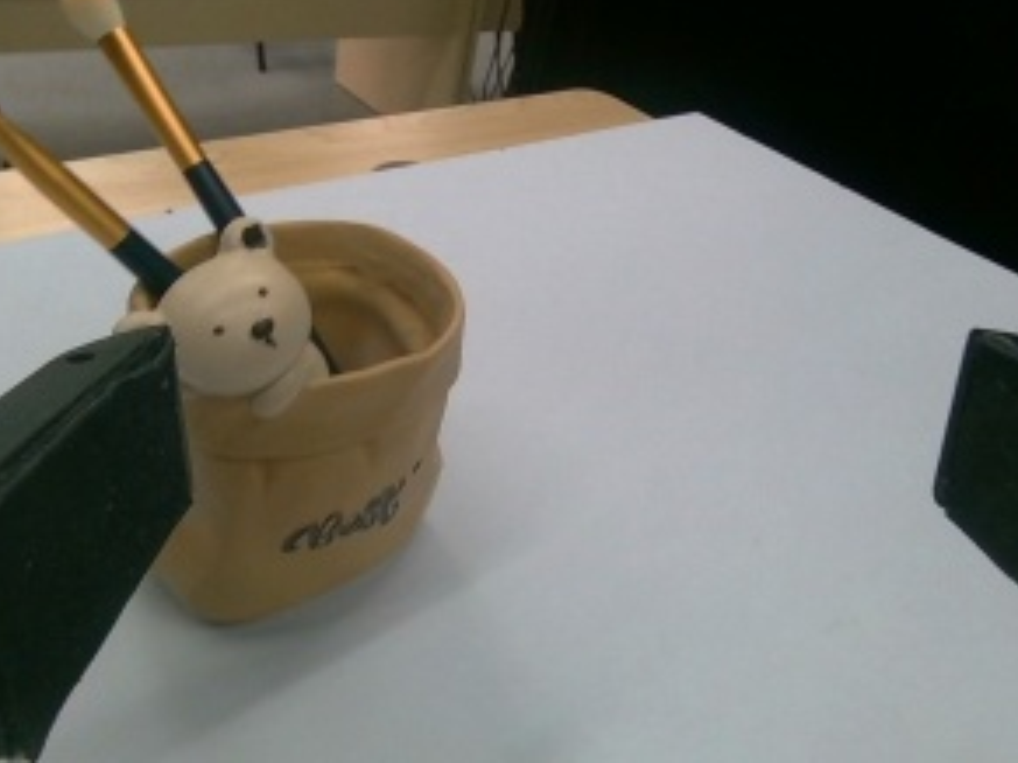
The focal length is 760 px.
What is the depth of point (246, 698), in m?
0.179
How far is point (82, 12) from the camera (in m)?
0.169
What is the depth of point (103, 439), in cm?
7.4
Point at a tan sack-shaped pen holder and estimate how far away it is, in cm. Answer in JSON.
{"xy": [316, 477], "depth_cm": 16.7}
